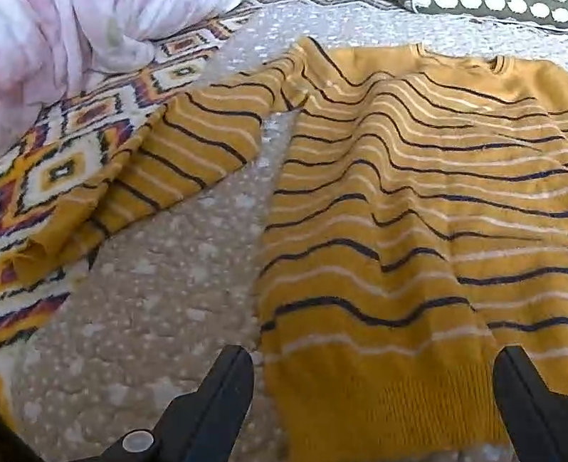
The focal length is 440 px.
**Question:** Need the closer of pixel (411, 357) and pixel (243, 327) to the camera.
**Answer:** Pixel (411, 357)

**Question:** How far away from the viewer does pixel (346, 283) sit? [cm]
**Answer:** 22.1 centimeters

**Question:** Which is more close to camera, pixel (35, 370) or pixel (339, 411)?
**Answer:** Pixel (339, 411)

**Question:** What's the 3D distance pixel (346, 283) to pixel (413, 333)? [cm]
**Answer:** 4.2 centimeters

